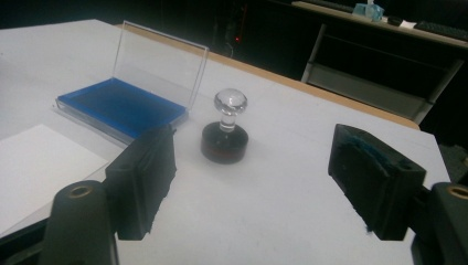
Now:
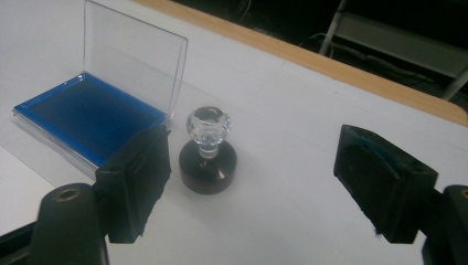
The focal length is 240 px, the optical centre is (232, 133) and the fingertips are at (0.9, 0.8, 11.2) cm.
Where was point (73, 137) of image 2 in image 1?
[110, 119]
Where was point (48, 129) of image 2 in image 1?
[87, 113]
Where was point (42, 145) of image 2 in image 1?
[81, 127]
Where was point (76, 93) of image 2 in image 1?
[108, 91]
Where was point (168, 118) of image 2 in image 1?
[187, 111]
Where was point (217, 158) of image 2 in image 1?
[233, 134]
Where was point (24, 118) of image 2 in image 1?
[66, 106]
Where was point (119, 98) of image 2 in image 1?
[146, 96]
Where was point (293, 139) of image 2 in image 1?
[288, 133]
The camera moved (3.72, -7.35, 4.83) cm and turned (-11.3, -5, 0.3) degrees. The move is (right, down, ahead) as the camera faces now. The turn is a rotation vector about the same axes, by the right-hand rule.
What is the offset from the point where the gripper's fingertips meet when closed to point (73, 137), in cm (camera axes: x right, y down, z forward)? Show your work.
In image 1: (110, 119)
Lens distortion: small
Without the rotation = (110, 119) rotated by (11.3, 5, -0.3) degrees = (132, 72)
Disparity in y = 72 − 137 = -65 px
Pixels from centre = 72 − 133 = -61 px
Depth = (focal length × move down − pixels from centre × move ahead) / disparity = (240 × (-7.35) − (-61) × 4.83) / (-65) = (-1764 − (-294.63)) / (-65) = -1469.37 / (-65) = 22.6 cm
Right of the camera ≈ -15.2 cm
Down from the camera ≈ 0.4 cm
From the fingertips = (right, down, depth) − fingertips = (-15.2, 0.4, 22.6) − (0.9, 0.8, 11.2) = (-16.1, -0.4, 11.4) cm
Between the fingers? no
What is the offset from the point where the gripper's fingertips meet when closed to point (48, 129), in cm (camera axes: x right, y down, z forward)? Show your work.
In image 1: (87, 113)
Lens distortion: small
Without the rotation = (87, 113) rotated by (11.3, 5, -0.3) degrees = (110, 67)
Disparity in x = 110 − 48 = 62 px
Pixels from centre = 110 − 232 = -122 px
Depth = (focal length × move right − pixels from centre × move ahead) / disparity = (240 × 3.72 − (-122) × 4.83) / 62 = (892.8 − (-589.26)) / 62 = 1482.06 / 62 = 23.9 cm
Right of the camera ≈ -18.6 cm
Down from the camera ≈ -0.4 cm
From the fingertips = (right, down, depth) − fingertips = (-18.6, -0.4, 23.9) − (0.9, 0.8, 11.2) = (-19.5, -1.2, 12.7) cm
Between the fingers? no
